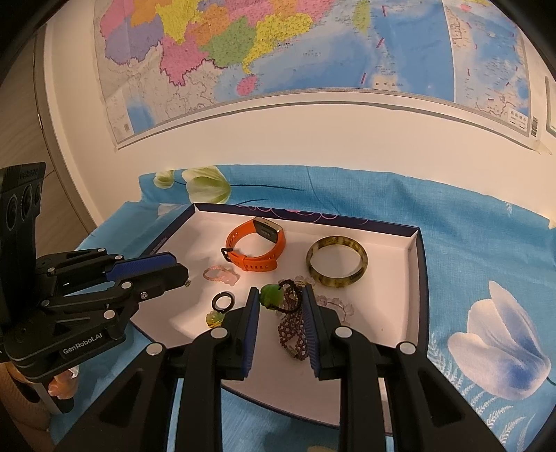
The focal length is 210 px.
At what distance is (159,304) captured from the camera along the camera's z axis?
202 millimetres

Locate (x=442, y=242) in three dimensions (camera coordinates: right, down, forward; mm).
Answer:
(192, 2, 198)

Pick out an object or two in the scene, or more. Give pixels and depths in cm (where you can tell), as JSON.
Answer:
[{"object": "mottled green bangle", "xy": [335, 282]}, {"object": "green bead", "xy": [271, 296], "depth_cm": 12.1}, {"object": "purple braided bracelet", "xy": [292, 330]}, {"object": "blue flowered cloth", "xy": [487, 250]}, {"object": "yellow charm", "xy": [223, 301], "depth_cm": 19.6}, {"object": "small pink ring", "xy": [221, 273]}]

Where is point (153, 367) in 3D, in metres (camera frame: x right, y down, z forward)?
(-0.044, 0.044, 0.055)

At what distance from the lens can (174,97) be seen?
0.970 ft

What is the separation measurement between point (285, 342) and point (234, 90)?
0.329 metres

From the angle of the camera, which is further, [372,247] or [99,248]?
[372,247]

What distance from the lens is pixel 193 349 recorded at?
0.221 ft

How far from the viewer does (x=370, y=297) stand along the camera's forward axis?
173mm

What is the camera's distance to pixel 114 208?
76.0 centimetres

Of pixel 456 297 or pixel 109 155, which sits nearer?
pixel 456 297

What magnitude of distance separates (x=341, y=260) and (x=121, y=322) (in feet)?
0.640

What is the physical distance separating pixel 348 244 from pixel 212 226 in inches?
7.18

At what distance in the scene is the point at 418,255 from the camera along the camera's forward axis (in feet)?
0.559

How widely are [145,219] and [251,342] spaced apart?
381 millimetres

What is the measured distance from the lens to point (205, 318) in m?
0.184

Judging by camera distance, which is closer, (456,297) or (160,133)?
(456,297)

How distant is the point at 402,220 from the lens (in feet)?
0.828
